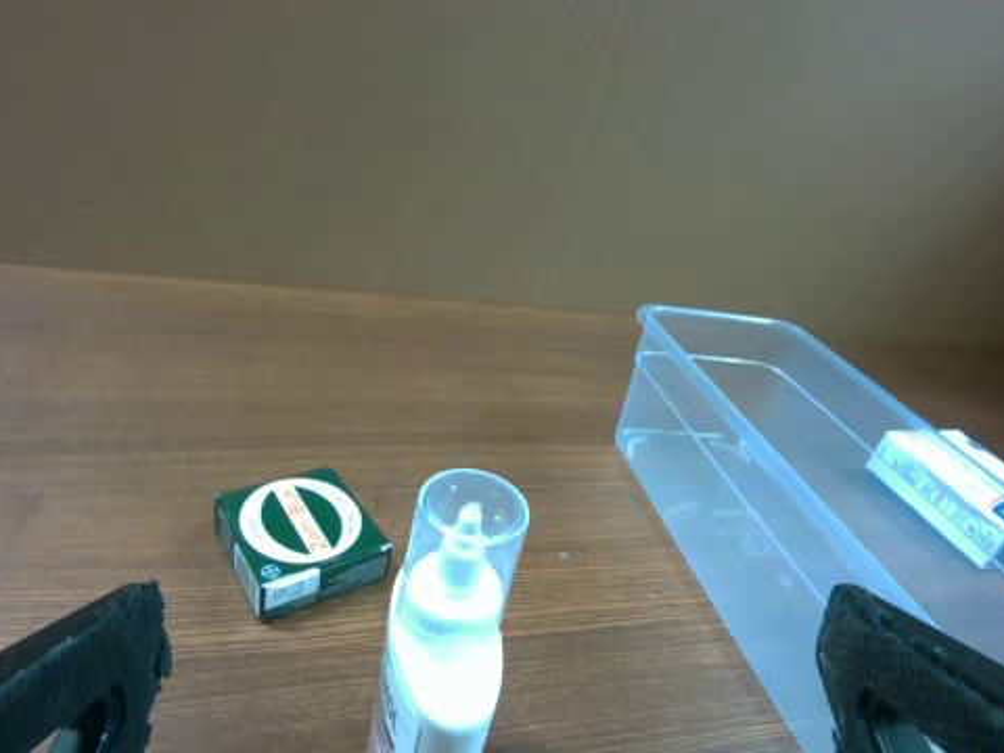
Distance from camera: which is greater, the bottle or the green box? The green box
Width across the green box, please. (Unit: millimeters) 65 mm
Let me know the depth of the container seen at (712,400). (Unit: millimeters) 368 mm
